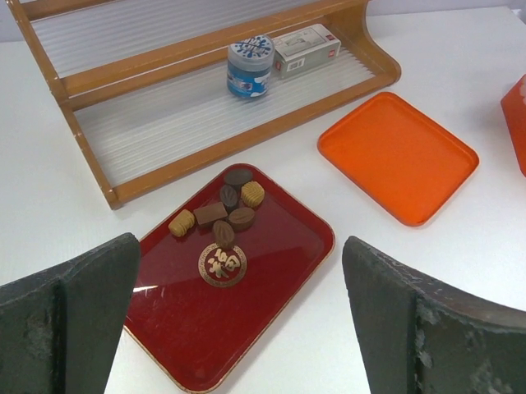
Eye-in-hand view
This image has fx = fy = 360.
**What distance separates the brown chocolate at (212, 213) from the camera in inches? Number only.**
16.8

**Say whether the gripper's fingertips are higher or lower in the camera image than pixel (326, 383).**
Higher

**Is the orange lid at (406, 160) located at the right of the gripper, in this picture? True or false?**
True

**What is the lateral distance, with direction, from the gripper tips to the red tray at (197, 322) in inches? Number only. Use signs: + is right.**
-2.1

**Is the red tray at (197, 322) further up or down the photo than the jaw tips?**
Down

